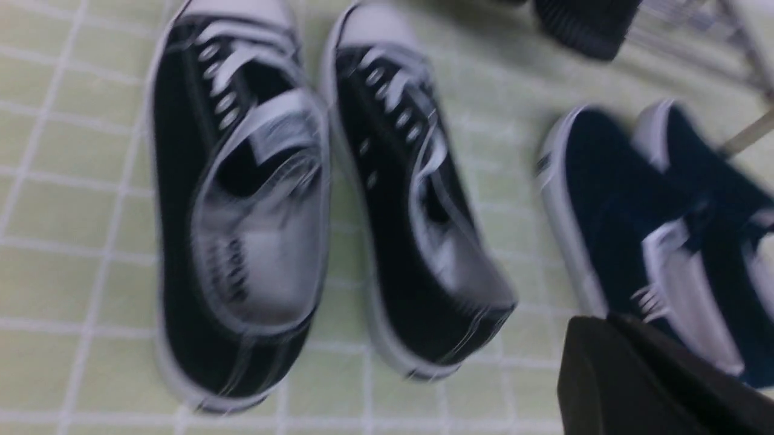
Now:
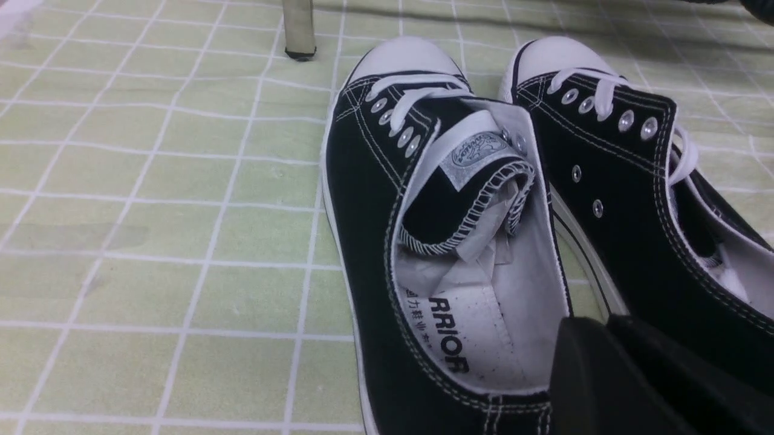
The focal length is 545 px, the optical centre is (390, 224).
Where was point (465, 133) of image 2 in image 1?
[277, 110]
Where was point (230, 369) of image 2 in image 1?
[40, 276]
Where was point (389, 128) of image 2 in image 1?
[211, 86]
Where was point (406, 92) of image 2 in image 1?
[236, 47]
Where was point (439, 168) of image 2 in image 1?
[251, 136]
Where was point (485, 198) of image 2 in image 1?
[282, 172]
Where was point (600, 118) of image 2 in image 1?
[387, 110]
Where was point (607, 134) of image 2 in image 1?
[388, 125]
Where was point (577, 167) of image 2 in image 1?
[365, 142]
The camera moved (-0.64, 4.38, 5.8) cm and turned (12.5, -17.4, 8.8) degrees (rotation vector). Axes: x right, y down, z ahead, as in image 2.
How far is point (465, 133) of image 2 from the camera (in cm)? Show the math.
Match in image 1: (277, 110)
Lens distortion: small
With the camera's turn undone = (277, 110) rotated by (-12.5, 17.4, -8.8) degrees = (438, 237)
Shift in y = 237 - 133 = 104 px
Pixels from centre = 237 - 224 = 13 px
Depth = (focal length * move down - pixels from centre * move ahead) / shift = (545 * 4.38 - 13 * 5.8) / 104 = (2387.1 - 75.4) / 104 = 2311.7 / 104 = 22.2 cm
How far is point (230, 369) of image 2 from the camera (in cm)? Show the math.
Match in image 1: (40, 276)
Lens distortion: small
With the camera's turn undone = (40, 276) rotated by (-12.5, 17.4, -8.8) degrees = (249, 424)
Shift in y = 424 - 369 = 55 px
Pixels from centre = 424 - 224 = 200 px
Depth = (focal length * move down - pixels from centre * move ahead) / shift = (545 * 4.38 - 200 * 5.8) / 55 = (2387.1 - 1160) / 55 = 1227.1 / 55 = 22.3 cm
